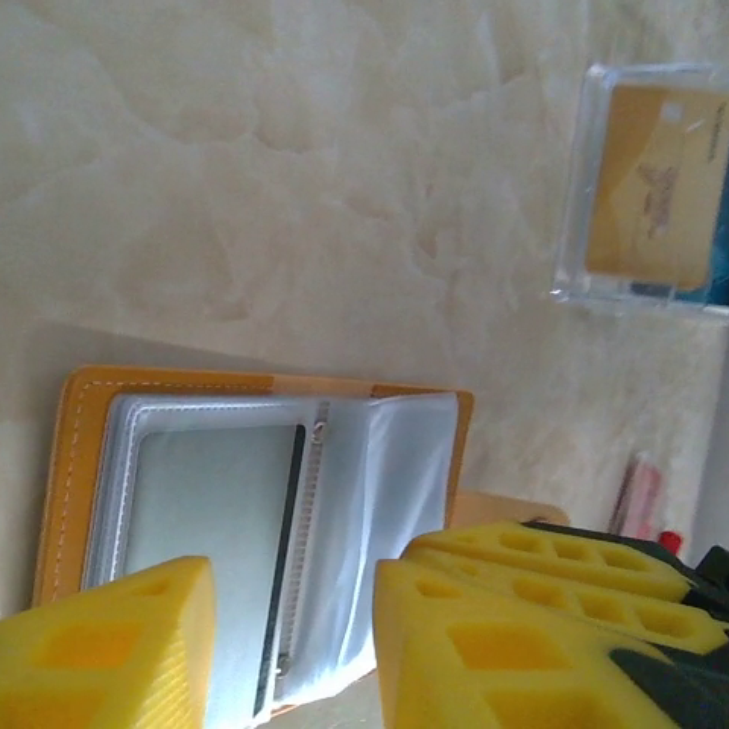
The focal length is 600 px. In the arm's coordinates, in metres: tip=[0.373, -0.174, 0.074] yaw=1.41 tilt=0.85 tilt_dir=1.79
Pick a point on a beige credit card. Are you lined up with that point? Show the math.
Beige credit card: pixel (669, 132)
Spot straight below the gripper: (128, 503)
Offset right in the image ≈ 0.261 m
Offset up in the image ≈ 0.111 m
Image right, in the arm's axes = (cos(yaw), sin(yaw)) = (cos(1.41), sin(1.41)) = (0.160, 0.987)
Image up, in the arm's axes = (-sin(yaw), cos(yaw)) = (-0.987, 0.160)
Move = offset right * image right + offset up * image up = 0.261 * (0.160, 0.987) + 0.111 * (-0.987, 0.160) = (-0.068, 0.275) m
Target = tip + move = (0.373, -0.174) + (-0.068, 0.275) = (0.305, 0.101) m
Length of the move = sqrt((-0.068)^2 + 0.275^2) = 0.283 m
Lined up (within 0.02 m)? 0.283 >= 0.02, so no
